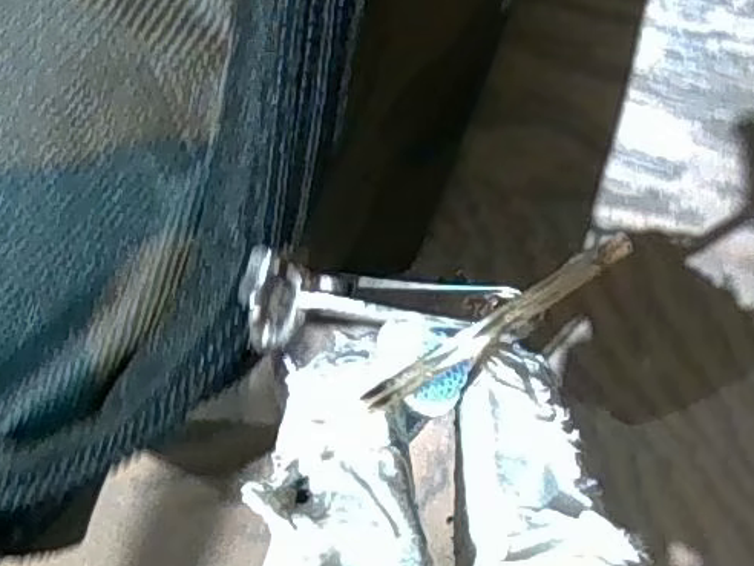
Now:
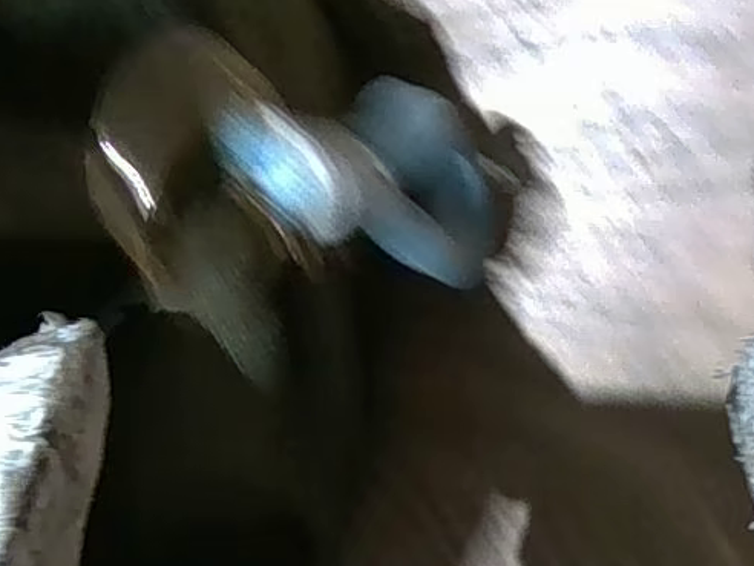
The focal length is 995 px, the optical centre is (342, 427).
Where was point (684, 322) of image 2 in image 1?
out of view
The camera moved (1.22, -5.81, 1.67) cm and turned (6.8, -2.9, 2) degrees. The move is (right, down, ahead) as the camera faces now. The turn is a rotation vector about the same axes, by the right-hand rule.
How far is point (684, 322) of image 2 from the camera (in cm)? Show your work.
In image 1: out of view, so can't triangulate
Estimated depth ≈ 23.2 cm
